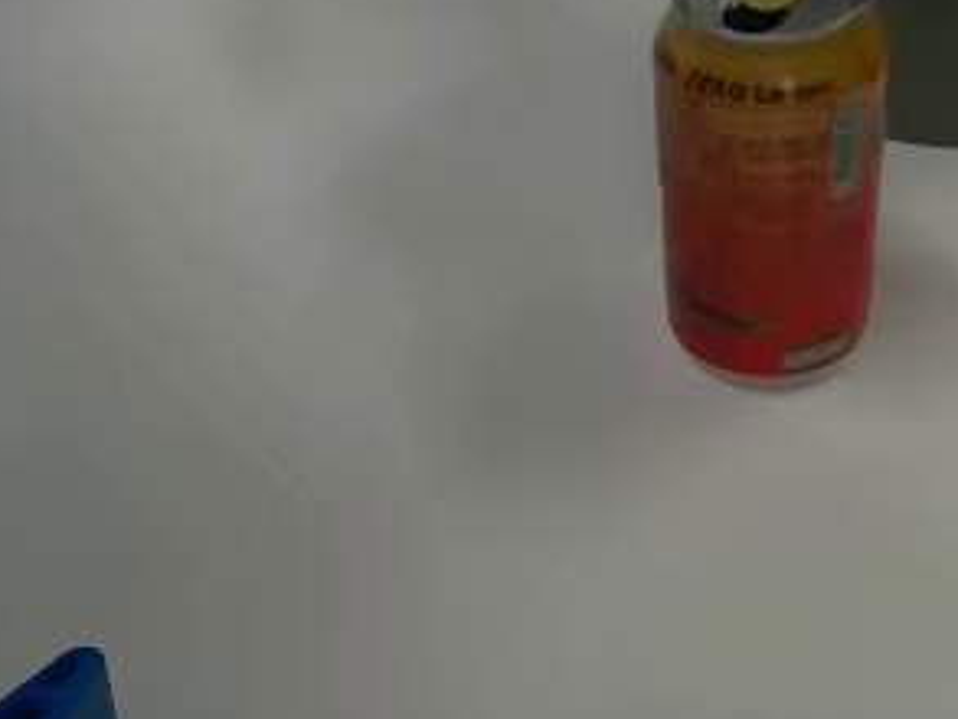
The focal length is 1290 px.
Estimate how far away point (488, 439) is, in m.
0.400
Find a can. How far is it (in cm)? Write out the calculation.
Position in the image: (766, 89)
Edges: (658, 161), (881, 161)
Span in pixels = 881 - 658 = 223 px
True span ≈ 6.2 cm
Depth = focal length * true span / span in pixels = 1290 * 6.2 / 223 = 35.9 cm
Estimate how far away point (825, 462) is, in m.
0.384
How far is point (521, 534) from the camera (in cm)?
37.2
